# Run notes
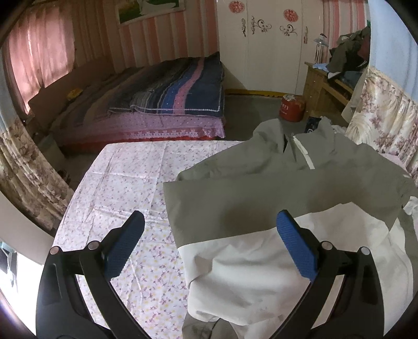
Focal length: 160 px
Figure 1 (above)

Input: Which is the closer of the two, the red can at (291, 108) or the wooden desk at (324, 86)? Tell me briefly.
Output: The wooden desk, I think.
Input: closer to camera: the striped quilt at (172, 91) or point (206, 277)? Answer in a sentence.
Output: Point (206, 277) is in front.
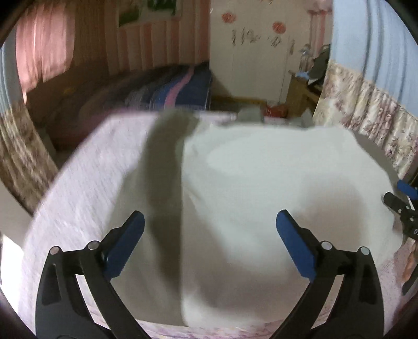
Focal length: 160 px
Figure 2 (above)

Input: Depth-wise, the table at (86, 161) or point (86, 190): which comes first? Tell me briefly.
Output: Going with point (86, 190).
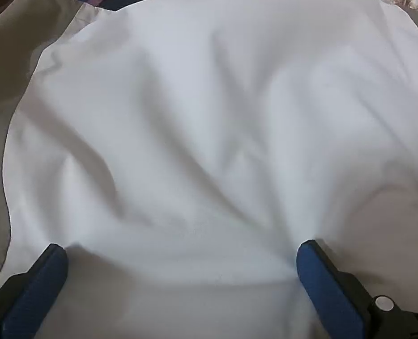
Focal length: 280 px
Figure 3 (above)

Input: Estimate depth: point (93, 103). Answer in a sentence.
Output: The depth is 0.14 m.
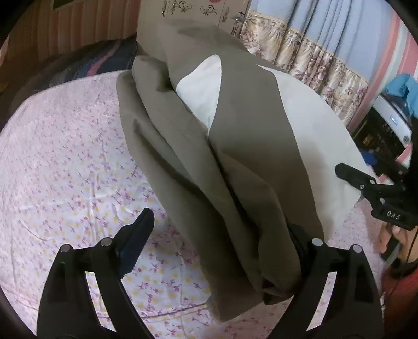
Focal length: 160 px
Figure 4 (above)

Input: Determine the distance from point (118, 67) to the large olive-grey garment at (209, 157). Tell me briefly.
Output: Estimated: 1.24 m.
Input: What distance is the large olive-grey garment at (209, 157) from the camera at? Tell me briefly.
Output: About 0.10 m.
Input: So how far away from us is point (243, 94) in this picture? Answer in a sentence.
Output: The camera is 0.12 m from point (243, 94).
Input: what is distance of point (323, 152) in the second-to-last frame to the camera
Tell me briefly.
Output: Roughly 0.14 m from the viewpoint.
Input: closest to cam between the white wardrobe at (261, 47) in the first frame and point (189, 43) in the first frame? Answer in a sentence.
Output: It looks like the white wardrobe at (261, 47) in the first frame is nearer.
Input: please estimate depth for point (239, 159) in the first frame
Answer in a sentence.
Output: The depth is 0.27 m.
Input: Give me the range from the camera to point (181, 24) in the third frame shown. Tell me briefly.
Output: 0.16 m or so.
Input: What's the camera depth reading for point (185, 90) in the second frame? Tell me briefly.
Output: 1.21 m or so.
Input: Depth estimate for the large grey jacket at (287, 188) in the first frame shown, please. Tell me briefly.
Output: Around 0.21 m.
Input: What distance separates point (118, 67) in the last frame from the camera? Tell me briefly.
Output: Around 0.87 m.
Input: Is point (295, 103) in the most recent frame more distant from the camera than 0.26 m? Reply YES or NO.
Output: NO
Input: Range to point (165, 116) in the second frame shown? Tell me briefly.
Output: Around 0.24 m.
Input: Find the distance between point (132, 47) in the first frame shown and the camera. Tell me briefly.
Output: Maybe 2.14 m.
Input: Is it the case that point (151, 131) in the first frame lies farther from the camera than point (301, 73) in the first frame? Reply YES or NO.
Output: NO
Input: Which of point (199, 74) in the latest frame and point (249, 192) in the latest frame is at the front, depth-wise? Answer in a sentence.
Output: Point (249, 192) in the latest frame is the nearer one.
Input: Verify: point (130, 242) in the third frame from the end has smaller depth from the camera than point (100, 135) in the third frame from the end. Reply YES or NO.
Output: YES
